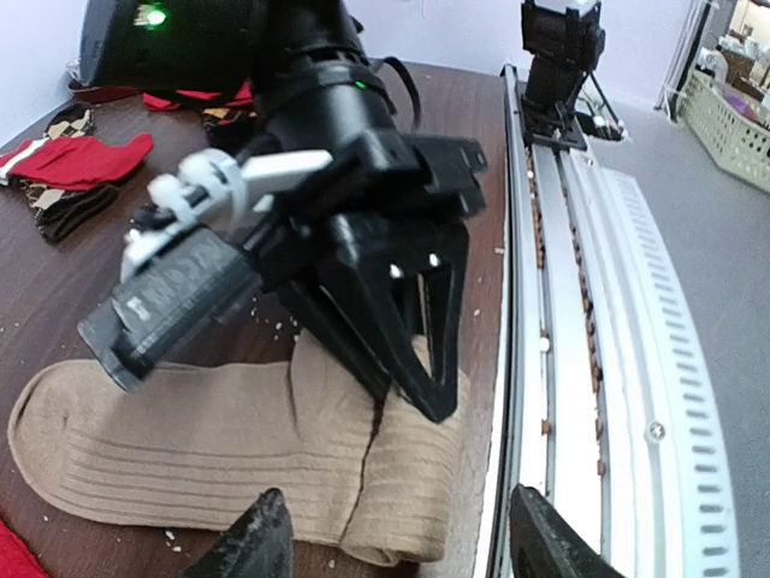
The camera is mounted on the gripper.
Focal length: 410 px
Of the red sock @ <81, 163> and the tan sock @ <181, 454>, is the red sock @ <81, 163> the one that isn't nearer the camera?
yes

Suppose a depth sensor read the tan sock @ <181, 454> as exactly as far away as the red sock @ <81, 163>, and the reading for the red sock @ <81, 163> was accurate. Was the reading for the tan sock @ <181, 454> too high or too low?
too high

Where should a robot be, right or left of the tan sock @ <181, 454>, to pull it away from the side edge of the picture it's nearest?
right

